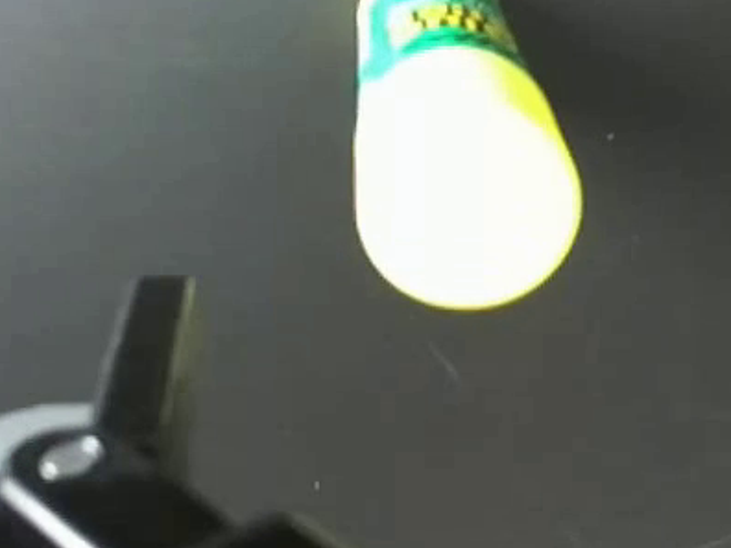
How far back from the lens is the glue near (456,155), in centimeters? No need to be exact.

19cm

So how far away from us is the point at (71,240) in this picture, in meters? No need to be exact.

0.31m

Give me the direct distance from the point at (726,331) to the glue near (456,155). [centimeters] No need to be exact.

16cm

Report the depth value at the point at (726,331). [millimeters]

321mm

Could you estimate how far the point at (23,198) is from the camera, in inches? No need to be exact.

12in

